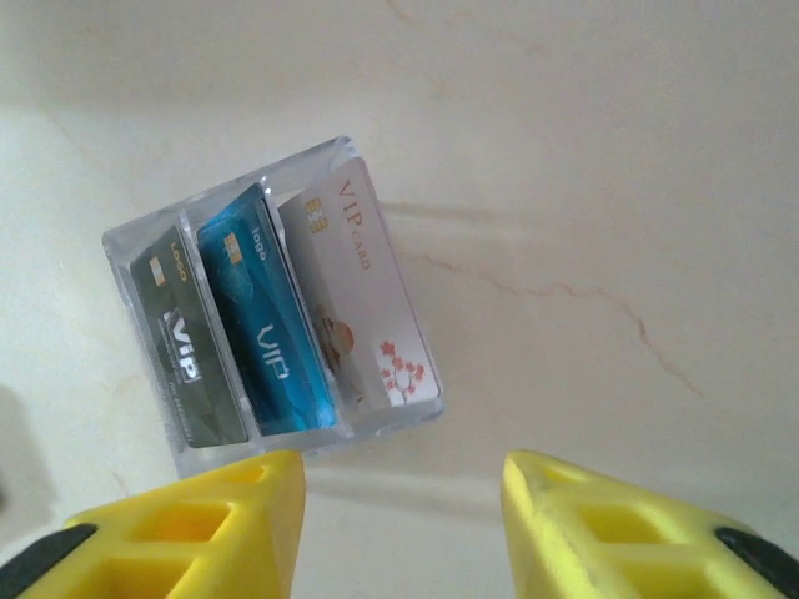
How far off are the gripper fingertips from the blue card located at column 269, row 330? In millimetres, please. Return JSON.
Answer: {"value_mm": 105}
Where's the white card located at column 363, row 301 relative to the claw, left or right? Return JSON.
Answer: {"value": "left"}
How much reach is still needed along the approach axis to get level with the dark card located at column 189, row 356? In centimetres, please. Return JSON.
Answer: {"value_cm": 9.5}
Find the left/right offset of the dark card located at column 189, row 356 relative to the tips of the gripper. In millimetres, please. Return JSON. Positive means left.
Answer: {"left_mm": 86}
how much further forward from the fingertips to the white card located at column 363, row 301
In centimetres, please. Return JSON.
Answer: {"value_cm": 8.6}
